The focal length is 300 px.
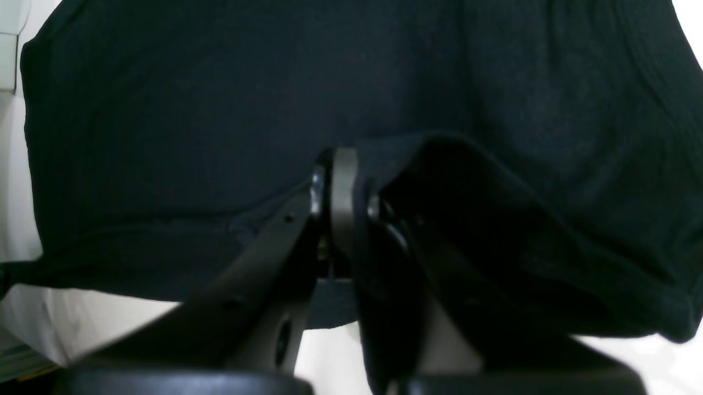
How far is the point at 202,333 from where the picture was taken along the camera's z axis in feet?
0.16

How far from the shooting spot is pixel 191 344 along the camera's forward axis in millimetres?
47

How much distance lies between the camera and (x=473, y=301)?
0.06 metres

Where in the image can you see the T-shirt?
(219,110)

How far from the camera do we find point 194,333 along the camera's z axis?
0.05 meters

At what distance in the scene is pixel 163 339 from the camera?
4.8 cm

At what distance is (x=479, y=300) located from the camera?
0.197 feet

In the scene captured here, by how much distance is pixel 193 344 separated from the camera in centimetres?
4.7
